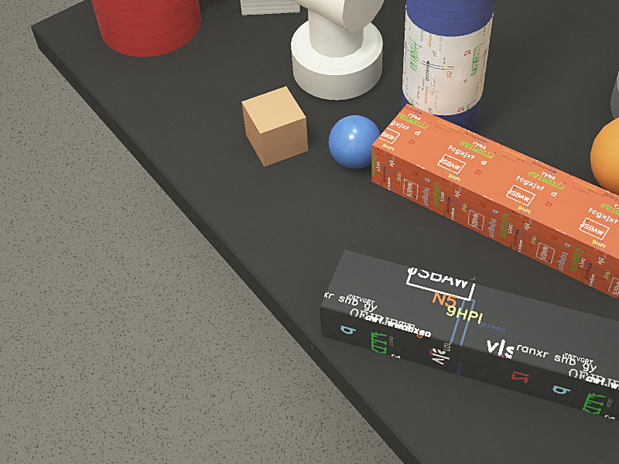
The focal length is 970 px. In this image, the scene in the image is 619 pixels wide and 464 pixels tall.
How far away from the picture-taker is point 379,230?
69.6 cm

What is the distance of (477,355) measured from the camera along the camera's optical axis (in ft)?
1.95

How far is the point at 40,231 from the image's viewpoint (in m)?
1.49

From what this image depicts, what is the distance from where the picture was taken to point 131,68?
2.662ft

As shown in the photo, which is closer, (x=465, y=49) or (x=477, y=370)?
(x=477, y=370)

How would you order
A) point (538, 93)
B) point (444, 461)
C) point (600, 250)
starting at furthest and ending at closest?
point (538, 93)
point (600, 250)
point (444, 461)

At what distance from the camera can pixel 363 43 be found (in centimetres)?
76.6

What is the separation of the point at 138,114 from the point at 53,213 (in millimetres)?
783

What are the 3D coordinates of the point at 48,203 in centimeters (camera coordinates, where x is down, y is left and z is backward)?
(-4.5, 41.2, -152.5)

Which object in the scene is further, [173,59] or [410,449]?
[173,59]

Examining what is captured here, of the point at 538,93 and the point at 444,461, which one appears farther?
the point at 538,93

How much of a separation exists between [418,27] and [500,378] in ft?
0.79

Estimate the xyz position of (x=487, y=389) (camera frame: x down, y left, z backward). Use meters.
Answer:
(0.100, -0.113, -0.615)

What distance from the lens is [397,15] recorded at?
837 millimetres

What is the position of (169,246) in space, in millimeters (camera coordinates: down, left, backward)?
(22, 212, -1463)

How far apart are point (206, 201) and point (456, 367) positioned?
0.749 feet

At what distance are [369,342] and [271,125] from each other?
185 millimetres

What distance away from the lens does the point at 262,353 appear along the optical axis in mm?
1342

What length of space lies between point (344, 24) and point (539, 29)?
0.20 meters

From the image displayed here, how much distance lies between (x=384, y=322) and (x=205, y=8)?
1.254ft

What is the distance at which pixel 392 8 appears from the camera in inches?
33.18

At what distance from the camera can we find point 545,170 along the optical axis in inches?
26.32

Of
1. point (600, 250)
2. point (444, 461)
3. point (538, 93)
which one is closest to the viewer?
point (444, 461)
